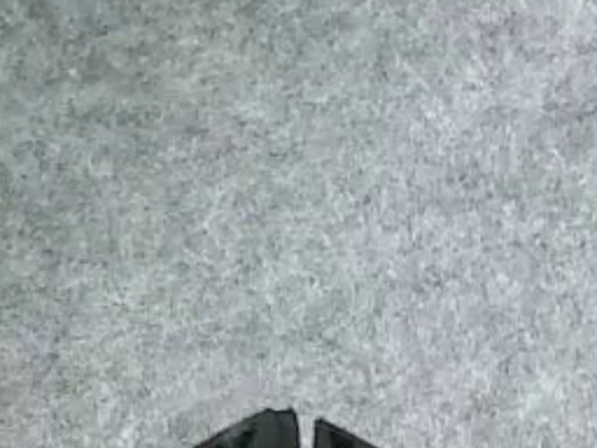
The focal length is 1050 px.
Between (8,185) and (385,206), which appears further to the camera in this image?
(385,206)

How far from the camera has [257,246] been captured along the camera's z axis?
251 millimetres

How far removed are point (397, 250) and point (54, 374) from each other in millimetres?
87

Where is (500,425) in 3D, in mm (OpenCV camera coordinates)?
(54, 54, 275)

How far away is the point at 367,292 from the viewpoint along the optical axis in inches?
10.26

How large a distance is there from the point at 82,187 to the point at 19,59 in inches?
1.18

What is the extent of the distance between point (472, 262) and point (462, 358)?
2.5 cm

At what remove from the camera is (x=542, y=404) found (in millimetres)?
279

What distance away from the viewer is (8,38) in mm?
231

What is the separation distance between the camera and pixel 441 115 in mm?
263

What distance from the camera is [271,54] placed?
0.25 meters

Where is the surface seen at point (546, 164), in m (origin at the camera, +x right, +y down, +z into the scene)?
(0.065, -0.016, 0.274)

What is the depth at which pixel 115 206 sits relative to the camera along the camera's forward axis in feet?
0.79

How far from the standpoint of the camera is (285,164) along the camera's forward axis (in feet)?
0.83

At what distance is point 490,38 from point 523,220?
48 mm

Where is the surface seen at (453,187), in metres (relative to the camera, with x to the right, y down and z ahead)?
(0.039, -0.009, 0.266)

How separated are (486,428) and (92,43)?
0.14m

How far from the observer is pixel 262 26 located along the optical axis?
247mm
